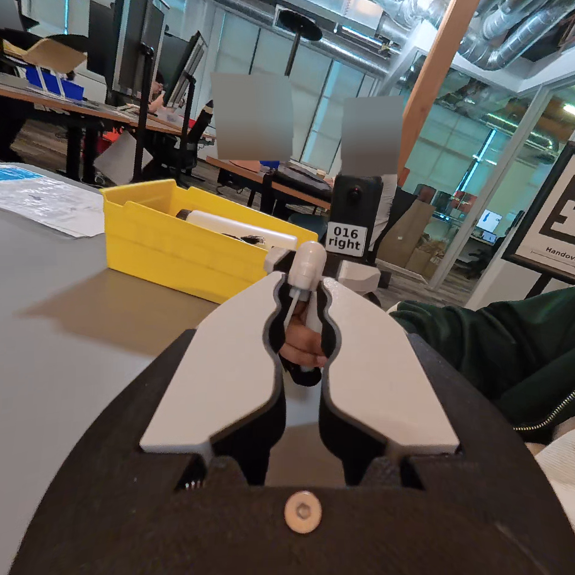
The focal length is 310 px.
I'd like the distance from the camera to the yellow bin at pixel x=178, y=246.
=> roughly 40.7 cm
Could you estimate how far the surface at x=399, y=428 is from the camera?
=> roughly 6.4 cm
What depth would a depth sensor at the camera report for the surface at x=71, y=462?
=> roughly 6.3 cm
What's the depth to the surface at x=46, y=453?
=> roughly 20.7 cm
Find the depth of the surface at x=338, y=401.
=> roughly 7.1 cm
How far from the camera would you say the surface at x=350, y=362 is?
=> roughly 8.1 cm
Estimate depth: the surface at x=572, y=255.
=> roughly 73.1 cm
Give me the range from the camera to the surface at x=464, y=89.
=> roughly 473.3 cm
